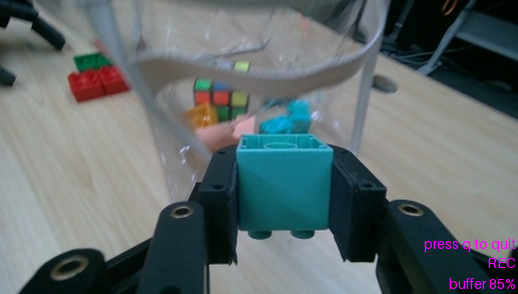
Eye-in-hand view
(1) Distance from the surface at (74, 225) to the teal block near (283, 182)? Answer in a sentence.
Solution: Taking depth into account, the teal block near (283, 182) and the surface at (74, 225) are 21.2 centimetres apart.
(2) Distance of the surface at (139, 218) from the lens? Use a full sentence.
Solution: The distance from the camera to the surface at (139, 218) comes out to 22.6 centimetres.
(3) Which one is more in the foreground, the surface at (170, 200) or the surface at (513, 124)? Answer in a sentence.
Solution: When the surface at (170, 200) and the surface at (513, 124) are compared by distance to the camera, the closer is the surface at (170, 200).
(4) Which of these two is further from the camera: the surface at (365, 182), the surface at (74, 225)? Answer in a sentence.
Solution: Out of the surface at (365, 182) and the surface at (74, 225), the one further from the camera is the surface at (74, 225).
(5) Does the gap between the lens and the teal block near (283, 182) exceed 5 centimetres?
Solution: yes
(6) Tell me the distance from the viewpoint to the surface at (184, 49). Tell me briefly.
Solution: The surface at (184, 49) sits 41.3 centimetres from the camera.
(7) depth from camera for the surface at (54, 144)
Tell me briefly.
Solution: The scene depth at the surface at (54, 144) is 26.6 centimetres.
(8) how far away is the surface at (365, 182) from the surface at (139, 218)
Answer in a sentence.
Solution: The surface at (139, 218) and the surface at (365, 182) sit about 20.8 centimetres from each other.
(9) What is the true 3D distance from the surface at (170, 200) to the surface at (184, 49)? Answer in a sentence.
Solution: The segment joining the surface at (170, 200) and the surface at (184, 49) has a length of 26.6 centimetres.
